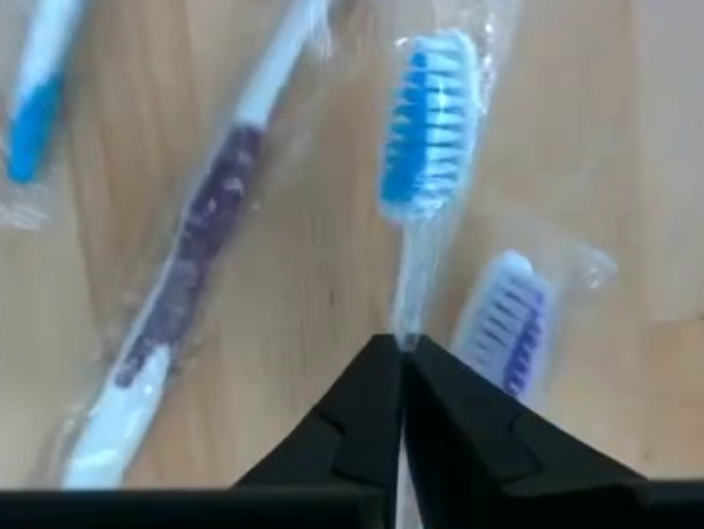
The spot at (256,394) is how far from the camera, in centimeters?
12.9 cm, roughly.
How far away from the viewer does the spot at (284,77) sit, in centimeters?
Roughly 11.9 cm from the viewpoint.
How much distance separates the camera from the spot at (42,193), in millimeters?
I'd estimate 134 mm.
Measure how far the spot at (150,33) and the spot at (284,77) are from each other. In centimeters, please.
3.2 cm or so.
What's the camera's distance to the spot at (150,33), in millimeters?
Roughly 126 mm.
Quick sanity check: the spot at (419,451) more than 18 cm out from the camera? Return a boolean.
False
